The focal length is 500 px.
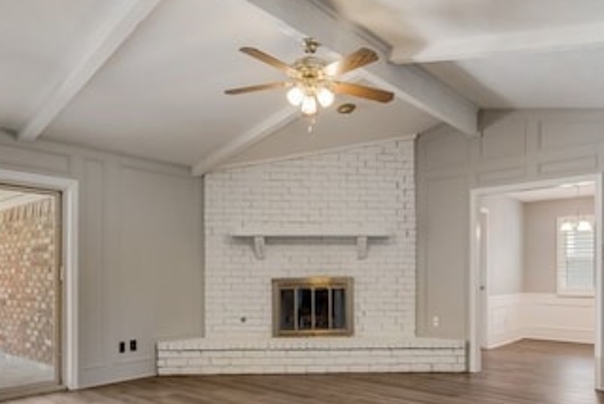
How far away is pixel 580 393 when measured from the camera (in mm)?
4182

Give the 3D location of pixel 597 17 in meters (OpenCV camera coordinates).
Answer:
(1.84, -1.12, 3.16)

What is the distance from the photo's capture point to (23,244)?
200 inches

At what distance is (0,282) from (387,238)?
160 inches

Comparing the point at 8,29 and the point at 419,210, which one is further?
the point at 419,210

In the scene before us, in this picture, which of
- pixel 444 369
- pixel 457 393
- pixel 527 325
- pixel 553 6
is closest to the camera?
pixel 553 6

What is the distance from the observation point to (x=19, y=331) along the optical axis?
4.98 meters

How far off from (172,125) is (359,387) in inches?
122

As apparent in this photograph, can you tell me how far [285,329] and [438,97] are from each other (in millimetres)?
3143

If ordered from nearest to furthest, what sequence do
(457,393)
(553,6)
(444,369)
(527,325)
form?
1. (553,6)
2. (457,393)
3. (444,369)
4. (527,325)

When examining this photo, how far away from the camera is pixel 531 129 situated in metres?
5.10

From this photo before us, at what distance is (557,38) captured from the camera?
3344 mm

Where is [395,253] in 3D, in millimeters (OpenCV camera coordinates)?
(1147, 658, 5922)

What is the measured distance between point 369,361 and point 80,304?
3.05m

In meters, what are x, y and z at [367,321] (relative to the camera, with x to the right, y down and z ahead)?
(0.80, 1.47, 5.83)

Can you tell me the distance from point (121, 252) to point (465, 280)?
12.3ft

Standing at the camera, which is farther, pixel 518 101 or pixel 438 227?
pixel 438 227

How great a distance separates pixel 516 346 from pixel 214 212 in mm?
4806

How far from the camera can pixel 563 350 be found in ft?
21.6

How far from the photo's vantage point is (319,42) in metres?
3.39

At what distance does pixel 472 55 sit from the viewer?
364cm

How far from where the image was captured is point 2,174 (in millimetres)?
4747

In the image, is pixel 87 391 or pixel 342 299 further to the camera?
pixel 342 299
